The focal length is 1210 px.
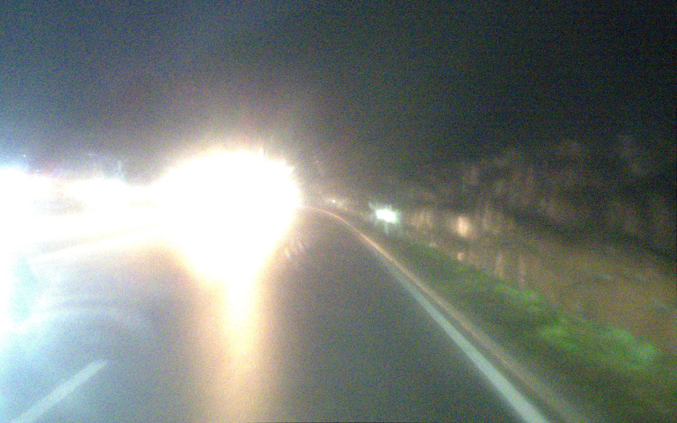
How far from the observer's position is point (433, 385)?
9.57 meters

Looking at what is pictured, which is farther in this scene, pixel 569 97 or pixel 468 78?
pixel 468 78

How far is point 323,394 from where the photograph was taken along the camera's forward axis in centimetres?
919

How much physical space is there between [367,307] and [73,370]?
22.0ft

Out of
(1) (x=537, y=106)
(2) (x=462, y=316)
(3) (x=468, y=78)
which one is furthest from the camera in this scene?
(3) (x=468, y=78)

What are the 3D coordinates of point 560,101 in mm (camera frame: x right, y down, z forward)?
(7411, -3470, 40010)

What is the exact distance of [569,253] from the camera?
13883 millimetres

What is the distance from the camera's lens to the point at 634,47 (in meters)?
27.7

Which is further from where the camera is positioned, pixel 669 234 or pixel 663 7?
pixel 663 7

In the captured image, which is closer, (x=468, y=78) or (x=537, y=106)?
(x=537, y=106)

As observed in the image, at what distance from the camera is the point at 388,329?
13356 millimetres

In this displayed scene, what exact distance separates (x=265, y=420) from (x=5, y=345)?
4.29 m

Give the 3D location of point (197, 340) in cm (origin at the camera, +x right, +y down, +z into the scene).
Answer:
(-141, 135, 1233)

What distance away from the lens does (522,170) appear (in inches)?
734

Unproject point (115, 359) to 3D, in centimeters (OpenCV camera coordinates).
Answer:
(-195, 134, 1068)

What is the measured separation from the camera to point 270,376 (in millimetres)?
10063

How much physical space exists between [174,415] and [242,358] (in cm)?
294

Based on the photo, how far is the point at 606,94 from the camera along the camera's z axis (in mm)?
30862

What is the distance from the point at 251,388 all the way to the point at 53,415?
173 centimetres

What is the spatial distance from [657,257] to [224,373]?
3.77 meters

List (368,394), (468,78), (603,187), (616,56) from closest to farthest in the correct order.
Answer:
(368,394) < (603,187) < (616,56) < (468,78)

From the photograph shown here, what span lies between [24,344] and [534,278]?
663cm

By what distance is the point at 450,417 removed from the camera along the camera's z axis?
27.2ft
